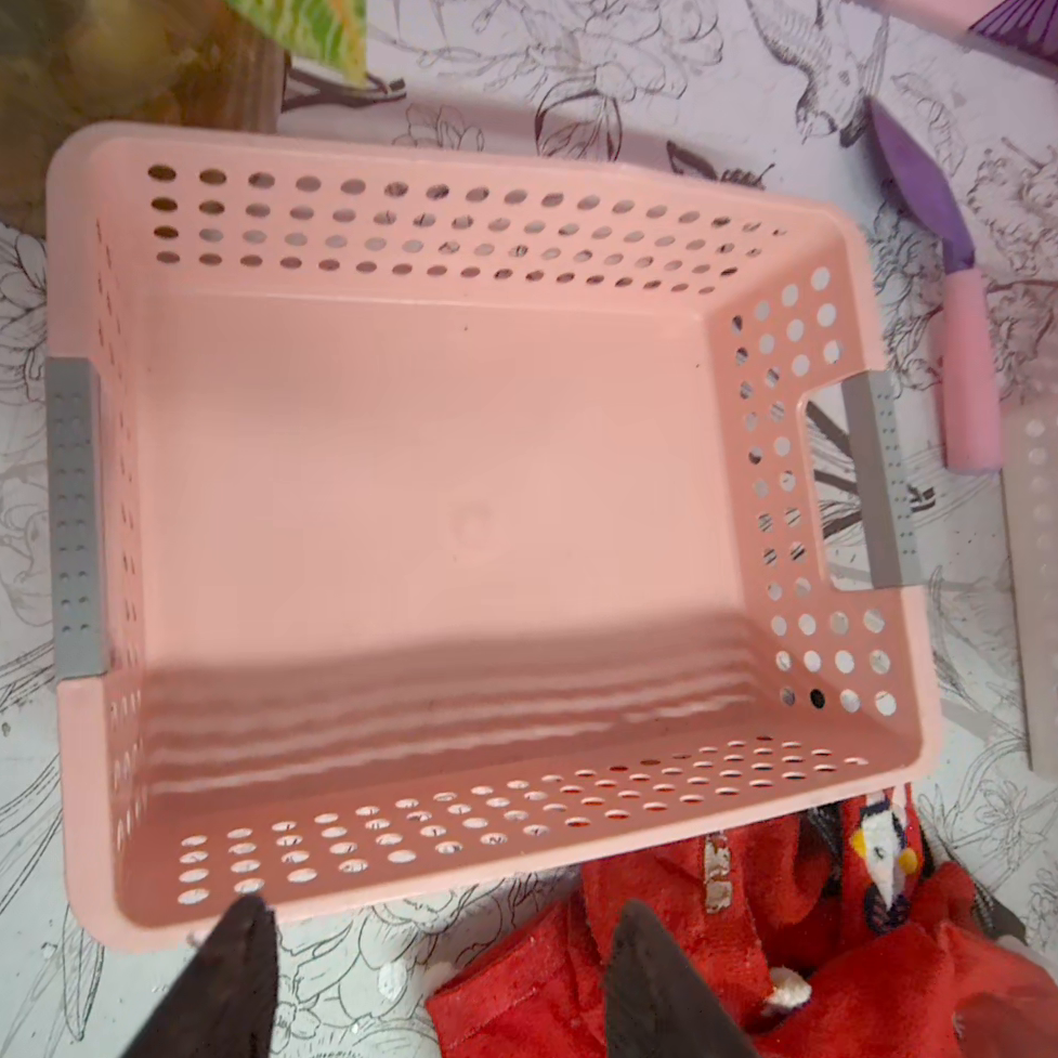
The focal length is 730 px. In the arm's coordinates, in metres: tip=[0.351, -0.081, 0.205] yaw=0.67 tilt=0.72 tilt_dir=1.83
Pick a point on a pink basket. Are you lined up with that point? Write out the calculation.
Pink basket: at (455, 625)
Spot straight below the gripper: (280, 767)
Offset right in the image ~ 0.069 m
Offset up in the image ~ 0.050 m
Image right, in the arm's axes = (cos(yaw), sin(yaw)) = (cos(0.67), sin(0.67)) = (0.784, 0.621)
Image up, in the arm's axes = (-sin(yaw), cos(yaw)) = (-0.621, 0.784)
Move = offset right * image right + offset up * image up = 0.069 * (0.784, 0.621) + 0.050 * (-0.621, 0.784) = (0.023, 0.082) m
New position = tip + move = (0.351, -0.081) + (0.023, 0.082) = (0.374, 0.001) m
Distance to move = sqrt(0.023**2 + 0.082**2) = 0.085 m
Lined up (within 0.02 m)? 0.085 >= 0.02, so no
